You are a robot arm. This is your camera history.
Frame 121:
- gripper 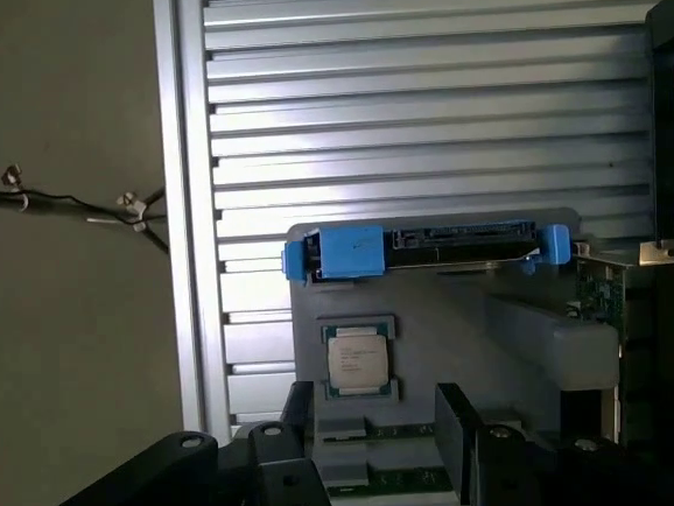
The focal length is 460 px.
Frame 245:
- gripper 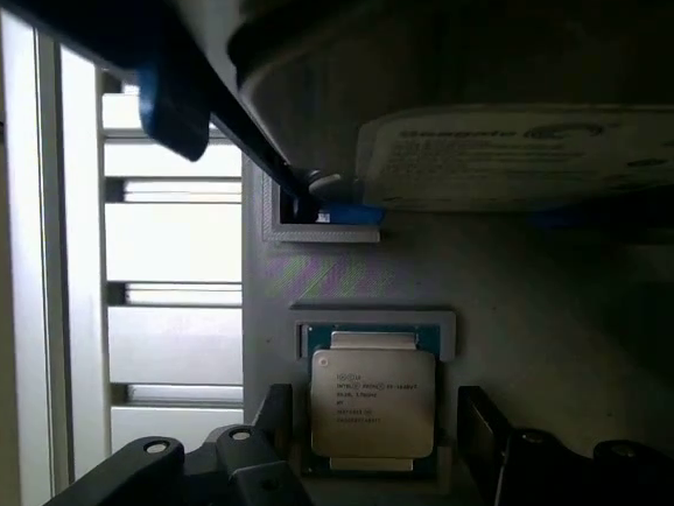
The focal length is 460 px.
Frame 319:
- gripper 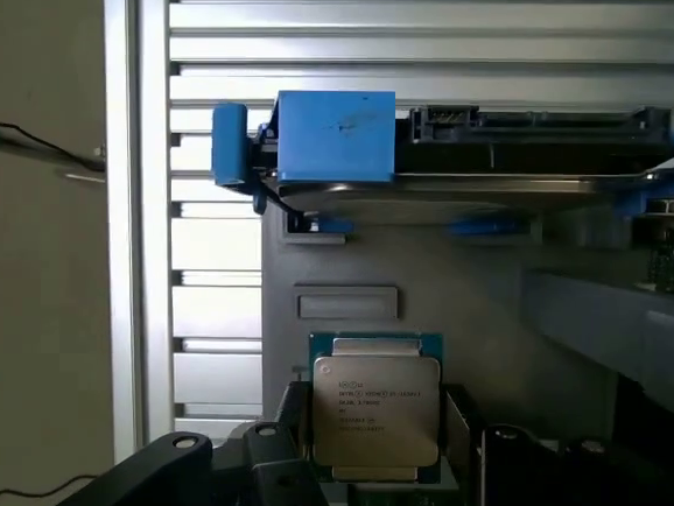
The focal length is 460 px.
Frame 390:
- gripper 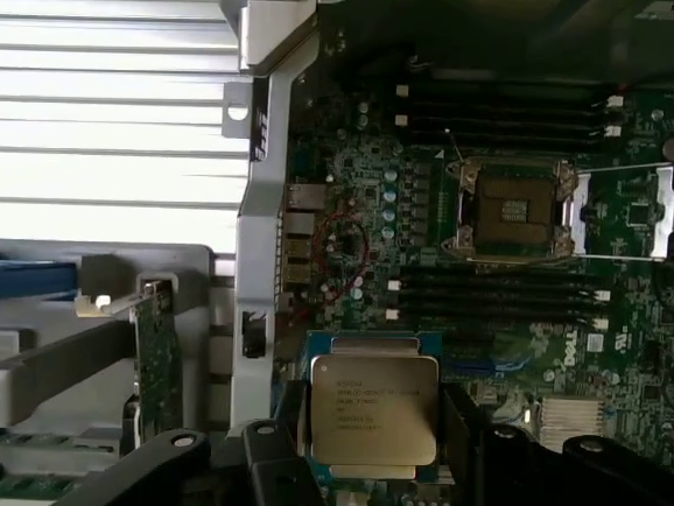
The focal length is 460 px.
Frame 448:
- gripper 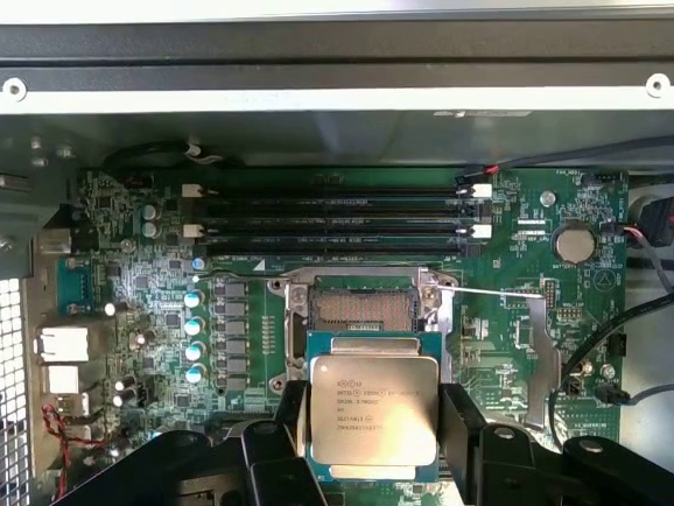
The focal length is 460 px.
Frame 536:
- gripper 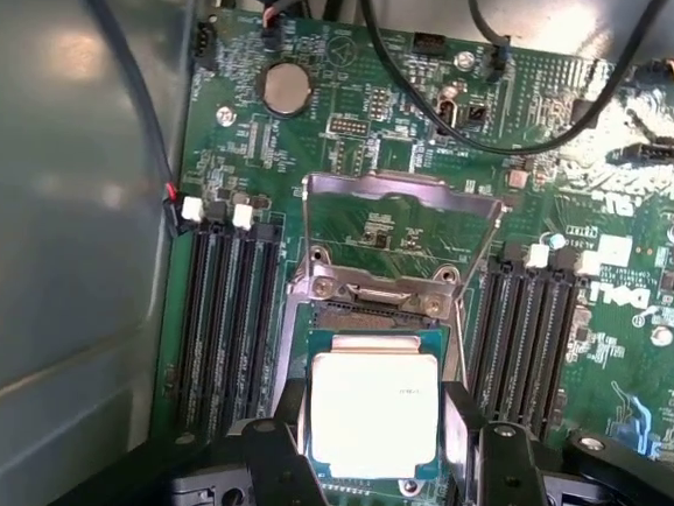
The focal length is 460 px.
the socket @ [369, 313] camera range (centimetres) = 19.3
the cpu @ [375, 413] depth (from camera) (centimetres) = 13.9
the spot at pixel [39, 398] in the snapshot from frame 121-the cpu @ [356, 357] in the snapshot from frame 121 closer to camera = cpu @ [356, 357] in the snapshot from frame 121
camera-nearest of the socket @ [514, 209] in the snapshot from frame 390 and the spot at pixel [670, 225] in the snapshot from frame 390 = spot at pixel [670, 225] in the snapshot from frame 390
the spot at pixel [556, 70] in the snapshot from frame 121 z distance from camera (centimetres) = 34.0
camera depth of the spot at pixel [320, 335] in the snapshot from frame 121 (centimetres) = 32.8
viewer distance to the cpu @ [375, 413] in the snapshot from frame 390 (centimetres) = 13.9
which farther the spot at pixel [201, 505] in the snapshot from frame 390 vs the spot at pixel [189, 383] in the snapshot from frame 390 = spot at pixel [189, 383] in the snapshot from frame 390
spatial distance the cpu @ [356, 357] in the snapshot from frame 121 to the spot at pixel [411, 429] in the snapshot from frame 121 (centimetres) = 6.9
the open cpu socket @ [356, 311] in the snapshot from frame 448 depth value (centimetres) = 24.8
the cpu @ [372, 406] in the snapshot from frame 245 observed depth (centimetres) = 15.1
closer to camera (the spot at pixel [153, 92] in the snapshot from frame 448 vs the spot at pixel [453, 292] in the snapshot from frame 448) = spot at pixel [153, 92] in the snapshot from frame 448
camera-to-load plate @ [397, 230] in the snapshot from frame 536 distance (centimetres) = 19.5
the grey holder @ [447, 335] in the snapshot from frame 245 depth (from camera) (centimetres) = 15.2
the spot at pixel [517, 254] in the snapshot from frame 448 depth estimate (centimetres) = 25.1
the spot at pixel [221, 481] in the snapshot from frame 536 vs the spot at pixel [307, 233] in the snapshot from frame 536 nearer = spot at pixel [221, 481] in the snapshot from frame 536
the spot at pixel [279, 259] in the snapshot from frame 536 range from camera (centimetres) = 19.9
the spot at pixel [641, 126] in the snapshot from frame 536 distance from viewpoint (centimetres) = 18.7
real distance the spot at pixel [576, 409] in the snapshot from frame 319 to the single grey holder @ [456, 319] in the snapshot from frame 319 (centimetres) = 8.4
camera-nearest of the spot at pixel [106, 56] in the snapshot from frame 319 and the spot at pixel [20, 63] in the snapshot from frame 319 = spot at pixel [106, 56] in the snapshot from frame 319
